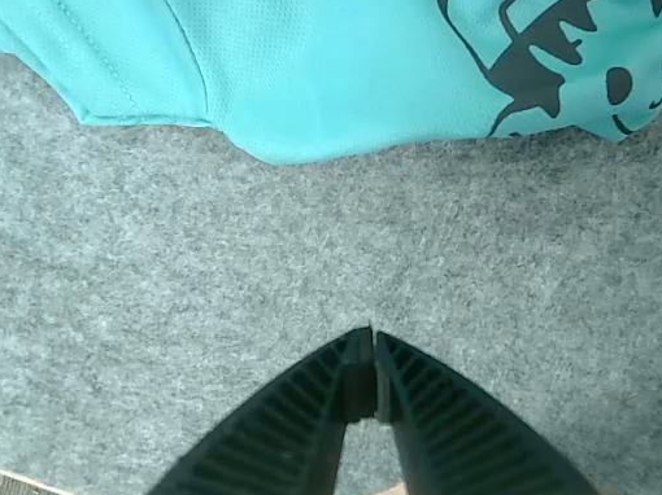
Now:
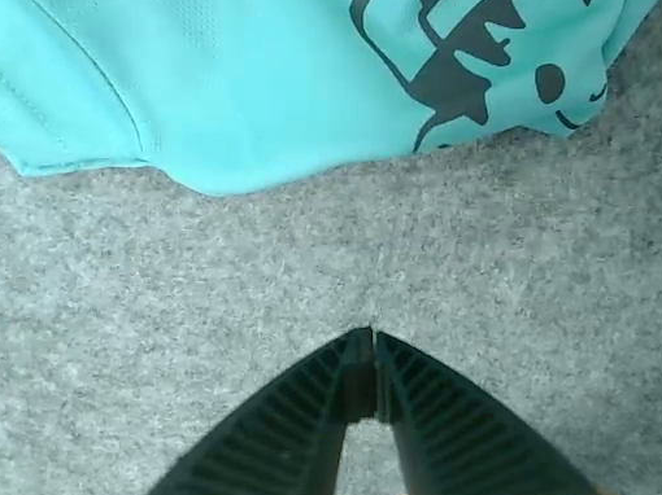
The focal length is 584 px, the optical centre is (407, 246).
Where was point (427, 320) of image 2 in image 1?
[460, 307]
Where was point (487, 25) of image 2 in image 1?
[561, 24]
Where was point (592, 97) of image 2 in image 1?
[652, 105]
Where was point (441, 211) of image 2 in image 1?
[488, 202]
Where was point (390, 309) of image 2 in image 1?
[425, 292]
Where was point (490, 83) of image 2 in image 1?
[563, 79]
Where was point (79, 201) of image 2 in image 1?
[133, 155]
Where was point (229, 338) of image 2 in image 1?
[263, 306]
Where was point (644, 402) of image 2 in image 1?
[657, 406]
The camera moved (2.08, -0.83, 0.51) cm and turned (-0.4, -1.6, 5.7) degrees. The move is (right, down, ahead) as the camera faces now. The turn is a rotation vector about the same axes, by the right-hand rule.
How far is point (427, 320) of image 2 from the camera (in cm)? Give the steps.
Same point in image 1: (460, 307)
Lens distortion: small
Without the rotation = (460, 307) rotated by (0.4, 1.6, -5.7) degrees = (482, 297)
Parallax in x = 482 − 427 = 55 px
Pixels from centre = 482 − 407 = 75 px
Depth = (focal length × move right − pixels from centre × move ahead) / parallax = (584 × 2.08 − 75 × 0.51) / 55 = (1214.72 − 38.25) / 55 = 1176.47 / 55 = 21.4 cm
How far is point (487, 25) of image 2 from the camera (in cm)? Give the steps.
Same point in image 1: (561, 24)
Lens distortion: small
Without the rotation = (561, 24) rotated by (0.4, 1.6, -5.7) degrees = (556, 3)
Parallax in x = 556 − 487 = 69 px
Pixels from centre = 556 − 407 = 149 px
Depth = (focal length × move right − pixels from centre × move ahead) / parallax = (584 × 2.08 − 149 × 0.51) / 69 = (1214.72 − 75.99) / 69 = 1138.73 / 69 = 16.5 cm
